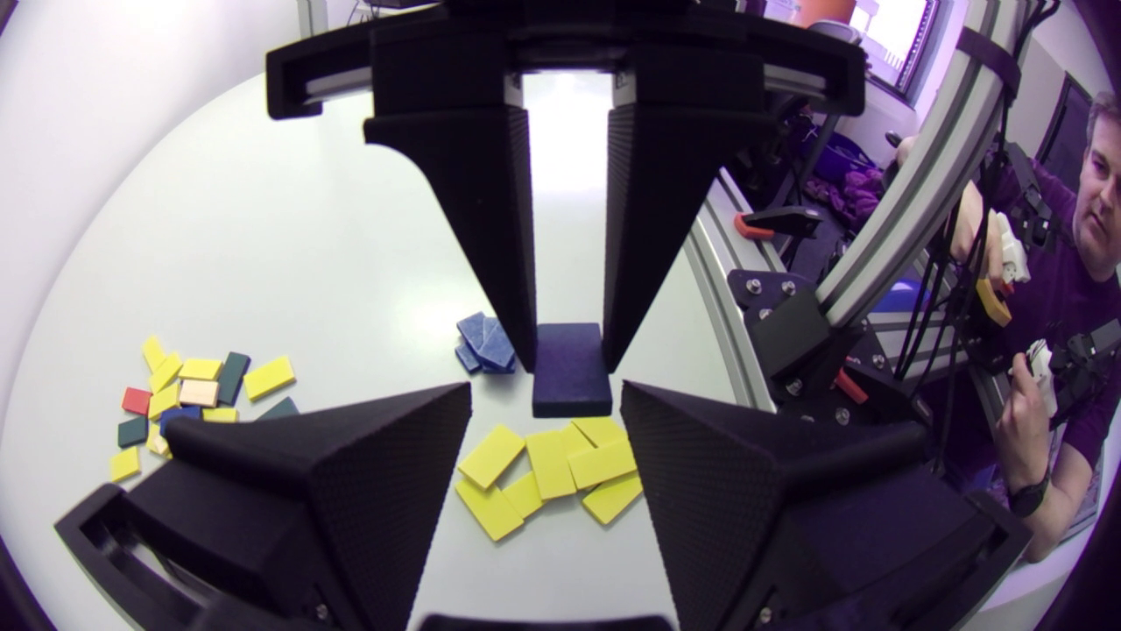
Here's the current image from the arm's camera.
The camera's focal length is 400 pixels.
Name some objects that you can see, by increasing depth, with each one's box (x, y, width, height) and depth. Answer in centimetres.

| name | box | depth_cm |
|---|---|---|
| yellow block | [455, 479, 69, 63] | 20.3 |
| yellow block | [502, 471, 41, 48] | 21.1 |
| yellow block | [582, 471, 60, 54] | 21.3 |
| yellow block | [568, 440, 69, 49] | 22.0 |
| yellow block | [525, 431, 51, 69] | 22.3 |
| yellow block | [457, 424, 68, 64] | 22.7 |
| yellow block | [243, 356, 53, 45] | 23.5 |
| yellow block | [560, 423, 34, 34] | 23.5 |
| yellow block | [573, 416, 54, 31] | 24.1 |
| blue block | [456, 311, 29, 43] | 27.6 |

